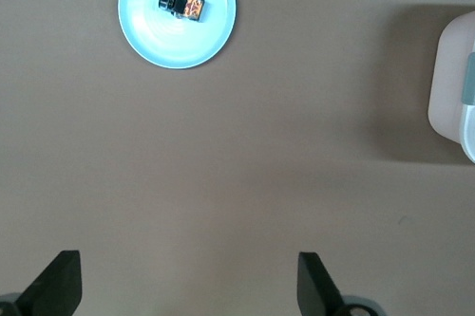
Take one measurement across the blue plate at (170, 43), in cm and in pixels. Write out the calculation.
Real size ≈ 18.4 cm
Opposite edges: (118, 7), (235, 7)
Size in the image = 235 − 118 = 117 px
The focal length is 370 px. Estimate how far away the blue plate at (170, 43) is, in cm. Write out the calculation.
Depth = focal length × real size ÷ size in the image = 370 × 18.4 ÷ 117 = 58.2 cm
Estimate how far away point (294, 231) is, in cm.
65.5
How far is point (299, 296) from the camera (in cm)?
15.0
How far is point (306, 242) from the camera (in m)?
0.66
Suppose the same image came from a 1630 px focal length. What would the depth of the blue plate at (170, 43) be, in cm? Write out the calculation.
Depth = focal length × real size ÷ size in the image = 1630 × 18.4 ÷ 117 = 256.3 cm
